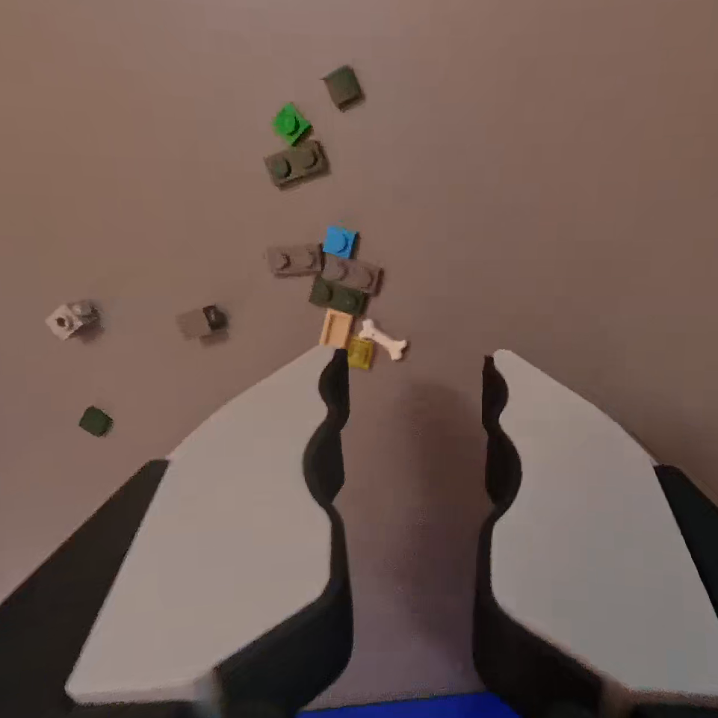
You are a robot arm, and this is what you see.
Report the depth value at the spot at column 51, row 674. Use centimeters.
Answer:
It's 6.4 cm away.
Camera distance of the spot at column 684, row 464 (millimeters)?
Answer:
It's 177 mm away.
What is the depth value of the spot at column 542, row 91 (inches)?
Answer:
Somewhere near 6.3 in.
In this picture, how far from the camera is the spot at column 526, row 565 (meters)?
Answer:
0.073 m, roughly.
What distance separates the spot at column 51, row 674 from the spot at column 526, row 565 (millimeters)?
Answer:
I'd say 54 mm.
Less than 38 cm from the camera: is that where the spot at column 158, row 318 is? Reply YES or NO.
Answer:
YES
